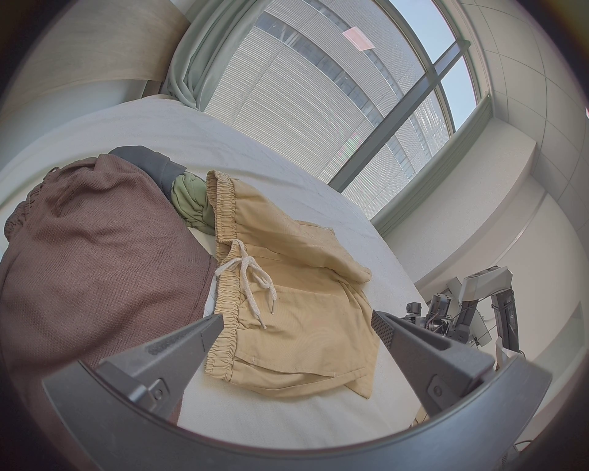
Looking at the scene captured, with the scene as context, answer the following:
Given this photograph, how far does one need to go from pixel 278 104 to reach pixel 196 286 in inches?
50.50

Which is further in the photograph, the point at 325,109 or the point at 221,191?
the point at 325,109

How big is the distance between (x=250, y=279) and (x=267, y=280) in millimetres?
25

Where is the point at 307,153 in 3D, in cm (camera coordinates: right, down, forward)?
(12.4, -71.9, 129.4)

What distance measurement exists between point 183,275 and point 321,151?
1.46 m

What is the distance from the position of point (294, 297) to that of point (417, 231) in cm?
218.3

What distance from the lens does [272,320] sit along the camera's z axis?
0.21m

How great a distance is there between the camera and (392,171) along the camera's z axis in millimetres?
1515

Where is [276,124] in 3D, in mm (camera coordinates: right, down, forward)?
(-127, -846, 1052)

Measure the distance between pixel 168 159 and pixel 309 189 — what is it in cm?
70.9

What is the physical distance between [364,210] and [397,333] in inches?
77.98

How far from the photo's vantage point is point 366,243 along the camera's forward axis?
820 mm

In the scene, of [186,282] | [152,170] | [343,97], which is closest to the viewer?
[186,282]

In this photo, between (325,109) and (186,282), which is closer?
(186,282)

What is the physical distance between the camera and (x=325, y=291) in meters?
0.32

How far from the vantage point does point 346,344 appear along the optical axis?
24.2 centimetres

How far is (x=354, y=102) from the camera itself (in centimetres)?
102.9

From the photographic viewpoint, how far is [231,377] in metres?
0.12

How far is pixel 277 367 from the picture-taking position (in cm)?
15.6

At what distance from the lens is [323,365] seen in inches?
7.42

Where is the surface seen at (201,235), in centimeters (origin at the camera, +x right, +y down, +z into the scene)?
(-15.3, 0.0, 24.3)

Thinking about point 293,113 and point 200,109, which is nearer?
point 200,109

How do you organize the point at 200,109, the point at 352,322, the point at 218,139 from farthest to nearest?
the point at 200,109
the point at 218,139
the point at 352,322
